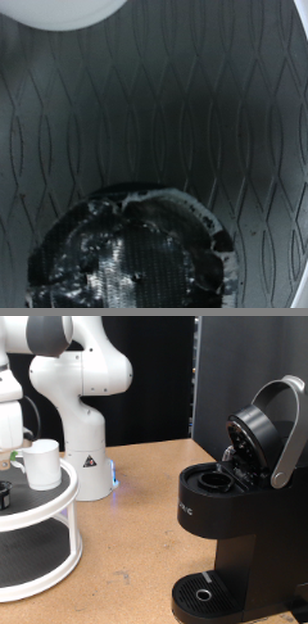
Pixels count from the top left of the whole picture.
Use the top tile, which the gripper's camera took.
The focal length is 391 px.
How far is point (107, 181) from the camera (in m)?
0.136
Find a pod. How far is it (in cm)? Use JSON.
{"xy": [128, 257], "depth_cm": 10.2}
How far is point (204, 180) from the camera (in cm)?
13.7
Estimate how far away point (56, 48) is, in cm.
13.7
